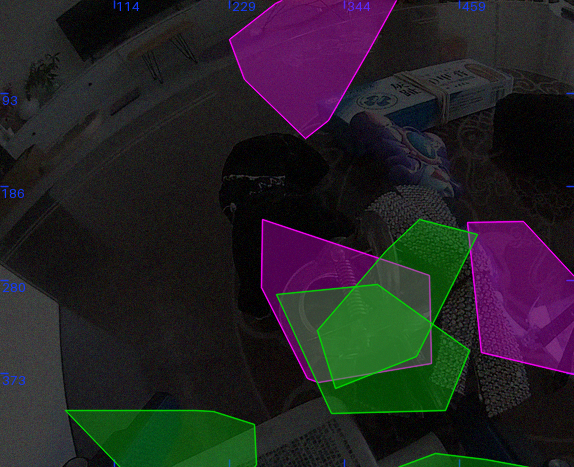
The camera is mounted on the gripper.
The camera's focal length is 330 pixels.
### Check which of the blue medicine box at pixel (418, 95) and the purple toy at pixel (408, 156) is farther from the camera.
The blue medicine box.

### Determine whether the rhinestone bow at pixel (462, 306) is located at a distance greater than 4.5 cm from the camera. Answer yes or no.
Yes.

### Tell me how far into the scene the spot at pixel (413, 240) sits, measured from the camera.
About 10.6 cm.

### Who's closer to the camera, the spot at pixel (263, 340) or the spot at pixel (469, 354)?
The spot at pixel (469, 354).

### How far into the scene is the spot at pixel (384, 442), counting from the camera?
About 10.4 cm.

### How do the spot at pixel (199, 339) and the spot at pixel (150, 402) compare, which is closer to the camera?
The spot at pixel (150, 402).

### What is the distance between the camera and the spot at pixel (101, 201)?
About 28.5 cm.

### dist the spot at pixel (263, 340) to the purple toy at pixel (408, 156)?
About 11.2 cm.

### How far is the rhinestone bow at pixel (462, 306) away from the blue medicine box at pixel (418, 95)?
About 14.5 cm.

